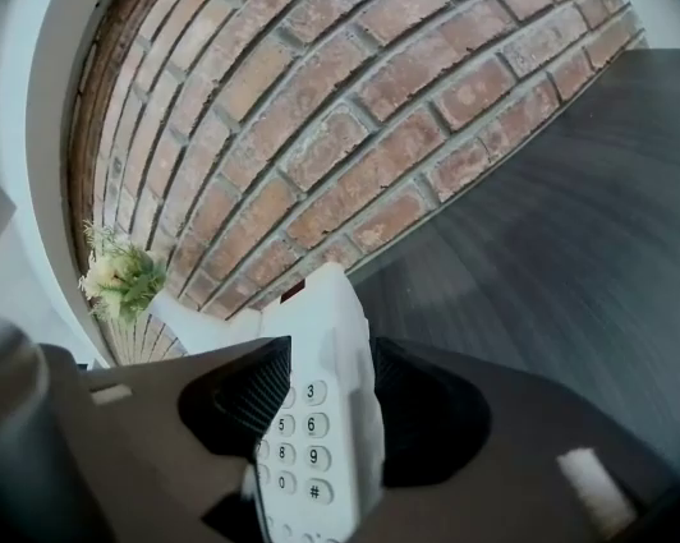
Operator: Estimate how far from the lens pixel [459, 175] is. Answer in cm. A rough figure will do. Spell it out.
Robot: Twenty centimetres.
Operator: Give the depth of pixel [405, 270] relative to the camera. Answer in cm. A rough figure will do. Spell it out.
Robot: Twenty-one centimetres.
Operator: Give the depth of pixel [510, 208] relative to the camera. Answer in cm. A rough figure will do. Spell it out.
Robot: Fourteen centimetres.
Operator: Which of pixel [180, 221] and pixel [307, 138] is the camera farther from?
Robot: Pixel [180, 221].
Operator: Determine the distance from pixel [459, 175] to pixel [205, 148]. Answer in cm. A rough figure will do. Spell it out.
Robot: Thirty-four centimetres.
